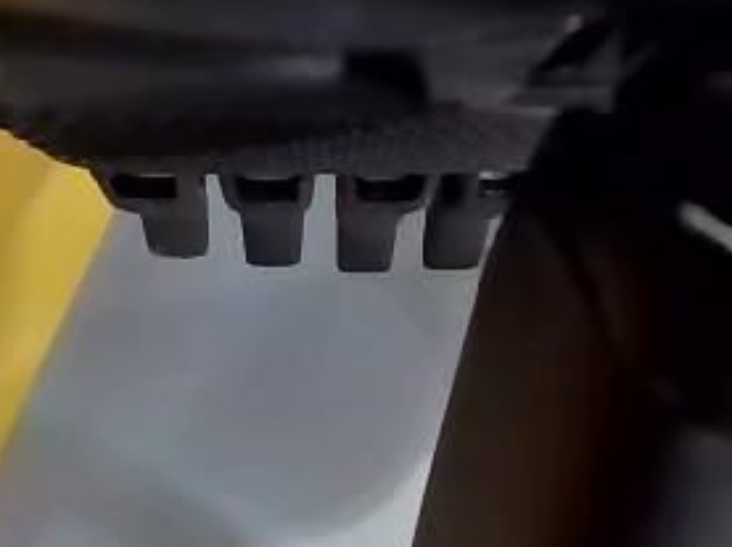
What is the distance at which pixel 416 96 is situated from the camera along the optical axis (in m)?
0.057

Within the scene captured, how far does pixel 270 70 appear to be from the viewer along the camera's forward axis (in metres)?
0.054

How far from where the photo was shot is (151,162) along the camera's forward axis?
75 millimetres

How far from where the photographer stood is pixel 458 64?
5.4cm

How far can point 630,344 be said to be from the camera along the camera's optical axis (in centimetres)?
4.8

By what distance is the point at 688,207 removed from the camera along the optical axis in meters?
0.048

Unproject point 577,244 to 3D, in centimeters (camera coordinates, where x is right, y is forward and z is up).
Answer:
(1.4, 5.3, 0.2)

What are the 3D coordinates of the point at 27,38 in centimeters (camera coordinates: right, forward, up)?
(-2.2, 5.3, 1.5)

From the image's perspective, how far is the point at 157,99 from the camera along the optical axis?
0.060 metres

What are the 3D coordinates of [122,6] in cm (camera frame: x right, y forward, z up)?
(-1.5, 4.9, 1.6)

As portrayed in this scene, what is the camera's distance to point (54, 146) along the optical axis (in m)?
0.072

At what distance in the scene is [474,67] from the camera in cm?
5.4
